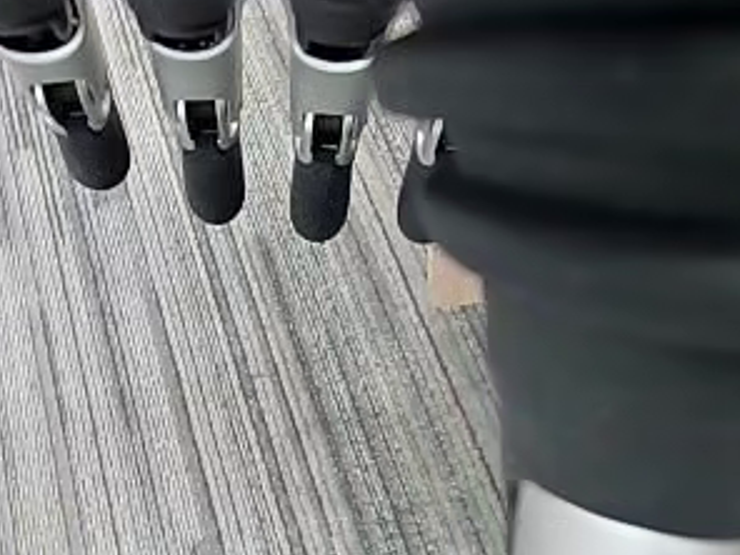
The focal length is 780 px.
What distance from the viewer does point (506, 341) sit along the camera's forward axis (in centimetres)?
7.4

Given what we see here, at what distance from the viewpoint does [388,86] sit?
72mm

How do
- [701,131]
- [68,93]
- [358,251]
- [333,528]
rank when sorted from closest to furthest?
[701,131] → [68,93] → [333,528] → [358,251]

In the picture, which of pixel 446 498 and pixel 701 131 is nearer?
pixel 701 131

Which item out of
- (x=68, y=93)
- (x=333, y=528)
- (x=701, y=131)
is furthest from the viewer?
(x=333, y=528)

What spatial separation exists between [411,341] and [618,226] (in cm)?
51.0

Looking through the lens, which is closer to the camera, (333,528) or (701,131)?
(701,131)

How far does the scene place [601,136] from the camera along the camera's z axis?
0.059 meters

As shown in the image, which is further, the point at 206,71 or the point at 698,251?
the point at 206,71

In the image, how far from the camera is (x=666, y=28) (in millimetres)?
56

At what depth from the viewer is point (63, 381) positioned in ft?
1.881

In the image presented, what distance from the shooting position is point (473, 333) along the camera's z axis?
22.44 inches

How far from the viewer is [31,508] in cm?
52.0

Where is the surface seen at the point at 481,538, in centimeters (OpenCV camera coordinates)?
(7.1, 16.6, 49.1)

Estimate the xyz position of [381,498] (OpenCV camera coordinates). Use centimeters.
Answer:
(0.8, 14.6, 50.8)

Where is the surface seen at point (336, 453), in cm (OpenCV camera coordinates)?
(-2.3, 12.1, 52.8)

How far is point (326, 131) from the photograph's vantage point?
0.163 metres

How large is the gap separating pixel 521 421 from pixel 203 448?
48.9 cm

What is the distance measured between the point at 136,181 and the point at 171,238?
0.237 feet

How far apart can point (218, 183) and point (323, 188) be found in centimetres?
2.5

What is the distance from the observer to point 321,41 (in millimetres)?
134

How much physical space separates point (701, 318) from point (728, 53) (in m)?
0.018
